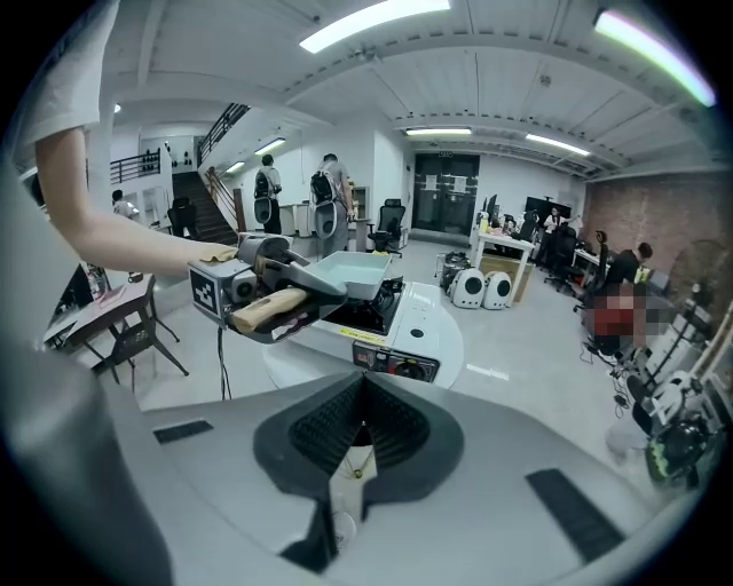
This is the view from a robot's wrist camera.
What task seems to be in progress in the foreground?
Someone appears to be manipulating cooking items with hand-held grippers, possibly to demonstrate a cooking task.
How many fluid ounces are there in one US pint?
16 US fluid ounces
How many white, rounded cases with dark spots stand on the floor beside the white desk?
There are two such cases on the floor.
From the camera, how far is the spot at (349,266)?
0.45 metres
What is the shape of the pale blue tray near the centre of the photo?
The pale blue tray is rectangular.
